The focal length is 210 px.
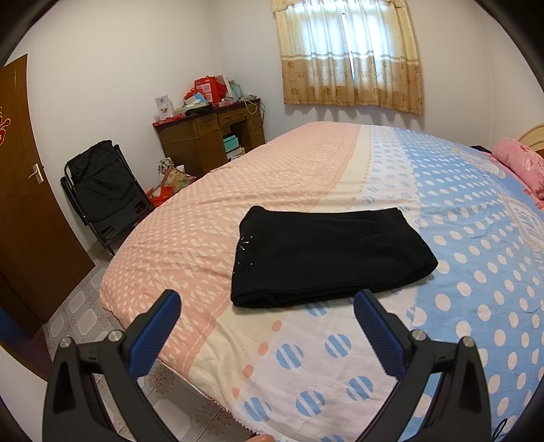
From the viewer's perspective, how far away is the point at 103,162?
1.20 meters

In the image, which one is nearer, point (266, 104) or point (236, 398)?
point (236, 398)

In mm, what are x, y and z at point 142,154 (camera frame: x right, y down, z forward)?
(-1144, -726, 1587)

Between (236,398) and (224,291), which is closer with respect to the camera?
(236,398)

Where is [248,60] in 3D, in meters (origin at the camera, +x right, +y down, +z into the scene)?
(-0.198, -2.020, 1.817)

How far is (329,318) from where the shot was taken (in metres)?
0.22

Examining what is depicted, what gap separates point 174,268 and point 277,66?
2.41 meters

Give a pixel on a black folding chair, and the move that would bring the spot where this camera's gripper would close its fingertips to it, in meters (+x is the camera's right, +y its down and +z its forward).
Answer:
[101, 190], offset (-1.234, -0.353, 1.055)

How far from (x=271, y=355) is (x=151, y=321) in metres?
0.15

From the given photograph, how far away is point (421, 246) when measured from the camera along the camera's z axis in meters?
0.23

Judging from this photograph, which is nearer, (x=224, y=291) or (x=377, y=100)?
(x=224, y=291)

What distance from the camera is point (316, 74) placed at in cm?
162.3

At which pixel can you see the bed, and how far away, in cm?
[340, 356], 17.9 cm

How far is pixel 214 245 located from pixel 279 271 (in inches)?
5.29

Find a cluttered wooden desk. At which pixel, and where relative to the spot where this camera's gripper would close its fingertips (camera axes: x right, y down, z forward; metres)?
(211,135), offset (-0.470, -0.872, 1.492)

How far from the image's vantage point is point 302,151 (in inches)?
27.43

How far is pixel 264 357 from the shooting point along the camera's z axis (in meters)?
0.18

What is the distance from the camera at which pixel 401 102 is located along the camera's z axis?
138.2 cm

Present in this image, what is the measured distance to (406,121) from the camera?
1.52m

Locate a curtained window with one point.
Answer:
[350,57]

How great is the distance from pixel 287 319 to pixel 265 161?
1.701 ft

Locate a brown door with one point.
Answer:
[20,177]
